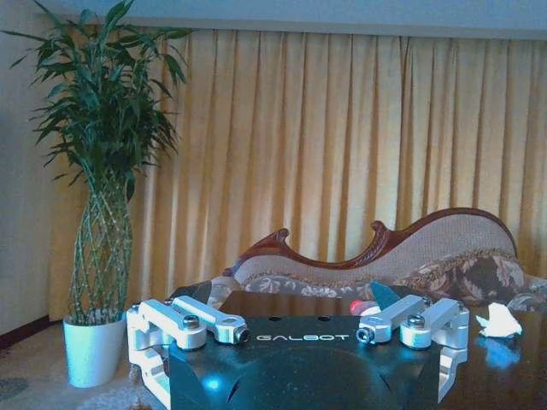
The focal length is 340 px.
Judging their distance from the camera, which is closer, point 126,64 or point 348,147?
point 126,64

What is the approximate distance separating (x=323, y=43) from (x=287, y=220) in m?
1.360

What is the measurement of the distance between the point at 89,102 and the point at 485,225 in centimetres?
227.1

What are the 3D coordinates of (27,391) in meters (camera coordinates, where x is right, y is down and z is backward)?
(-1.293, 0.957, -1.748)

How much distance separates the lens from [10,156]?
7.187ft

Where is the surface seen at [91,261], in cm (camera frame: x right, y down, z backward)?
(-108.2, 31.1, -196.6)

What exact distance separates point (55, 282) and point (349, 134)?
250.2cm

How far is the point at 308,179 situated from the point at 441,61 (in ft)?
4.404

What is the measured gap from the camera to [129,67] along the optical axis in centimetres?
209.2

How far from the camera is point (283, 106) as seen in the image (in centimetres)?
254.1

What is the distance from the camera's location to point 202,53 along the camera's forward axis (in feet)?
8.408

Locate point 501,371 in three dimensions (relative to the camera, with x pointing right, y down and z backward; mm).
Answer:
(334, 240, -494)

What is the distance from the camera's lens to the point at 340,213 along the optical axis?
252.7cm

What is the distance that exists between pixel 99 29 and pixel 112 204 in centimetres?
147.3

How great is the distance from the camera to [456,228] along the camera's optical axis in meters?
1.930

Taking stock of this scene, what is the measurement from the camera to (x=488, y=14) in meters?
2.115

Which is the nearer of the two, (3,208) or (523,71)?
(3,208)

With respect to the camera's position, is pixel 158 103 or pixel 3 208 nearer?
pixel 3 208

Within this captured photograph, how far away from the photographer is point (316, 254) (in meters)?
2.513

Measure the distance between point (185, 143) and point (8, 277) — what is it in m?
1.494

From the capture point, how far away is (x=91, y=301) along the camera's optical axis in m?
1.973
